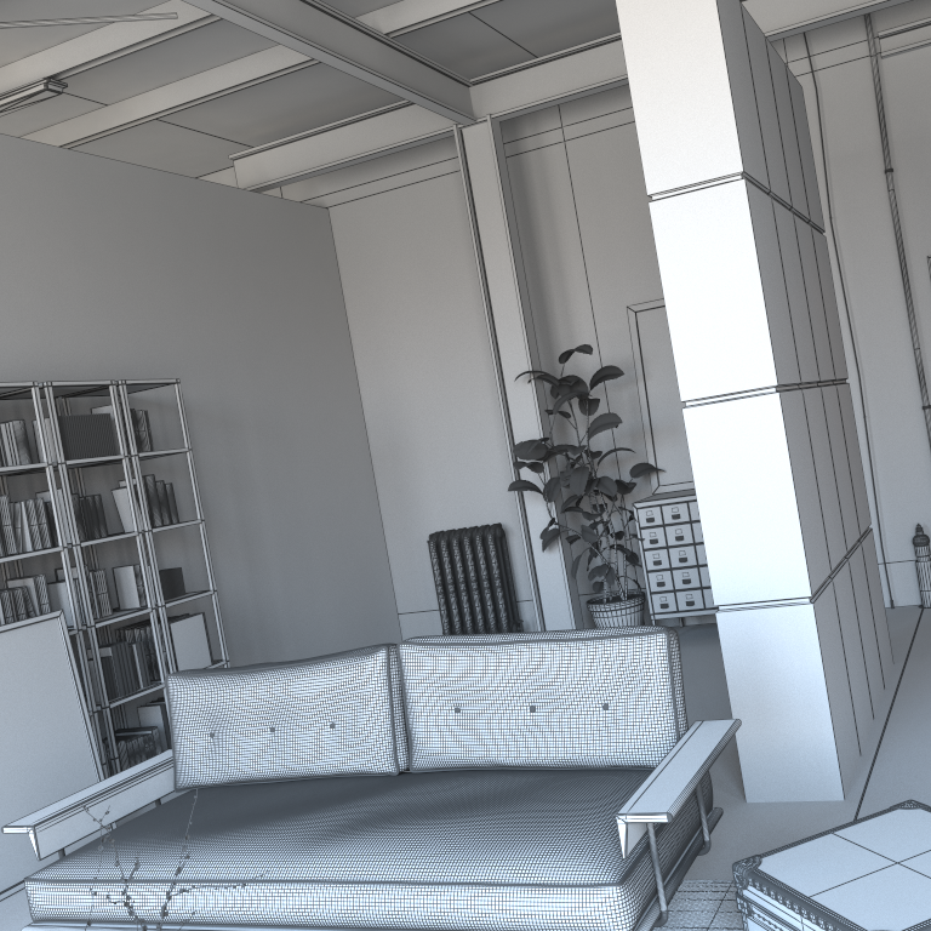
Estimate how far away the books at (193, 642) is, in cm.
614.4
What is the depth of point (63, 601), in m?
5.614
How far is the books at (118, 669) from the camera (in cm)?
580.6
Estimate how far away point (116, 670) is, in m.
5.768
